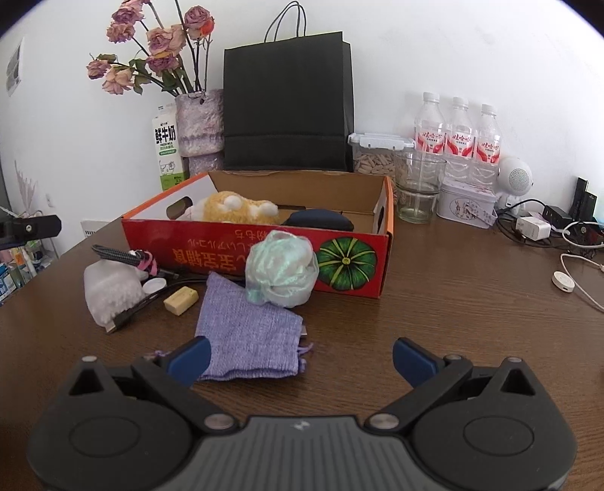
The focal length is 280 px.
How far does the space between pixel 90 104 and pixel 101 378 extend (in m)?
1.149

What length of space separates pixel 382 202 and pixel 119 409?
1.228 feet

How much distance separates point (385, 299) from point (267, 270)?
0.124 m

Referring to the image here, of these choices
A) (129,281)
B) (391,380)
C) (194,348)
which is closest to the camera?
(194,348)

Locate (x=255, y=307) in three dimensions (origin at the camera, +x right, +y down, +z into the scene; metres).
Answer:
(-0.041, 0.030, 0.235)

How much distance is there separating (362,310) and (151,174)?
31.67 inches

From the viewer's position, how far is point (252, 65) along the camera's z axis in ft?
1.392

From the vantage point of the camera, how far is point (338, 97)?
16.00 inches

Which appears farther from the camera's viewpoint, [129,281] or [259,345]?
[129,281]

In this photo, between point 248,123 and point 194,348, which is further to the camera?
point 248,123

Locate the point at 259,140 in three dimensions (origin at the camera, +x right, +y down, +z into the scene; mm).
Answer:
(-86, -256, 500)

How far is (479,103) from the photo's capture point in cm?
41.0

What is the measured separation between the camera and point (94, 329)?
234 mm

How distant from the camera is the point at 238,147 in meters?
0.518

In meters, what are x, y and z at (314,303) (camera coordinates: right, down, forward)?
(0.011, 0.030, 0.269)

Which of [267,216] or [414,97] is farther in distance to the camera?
[414,97]

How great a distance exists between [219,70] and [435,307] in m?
0.670

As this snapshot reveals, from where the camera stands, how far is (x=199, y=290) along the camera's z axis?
11.41 inches

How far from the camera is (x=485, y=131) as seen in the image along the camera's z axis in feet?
1.339

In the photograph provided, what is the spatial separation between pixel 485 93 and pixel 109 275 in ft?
2.281

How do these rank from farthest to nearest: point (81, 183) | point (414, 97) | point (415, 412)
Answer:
point (81, 183), point (414, 97), point (415, 412)

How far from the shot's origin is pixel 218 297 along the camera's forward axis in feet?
0.826

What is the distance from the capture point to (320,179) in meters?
0.438
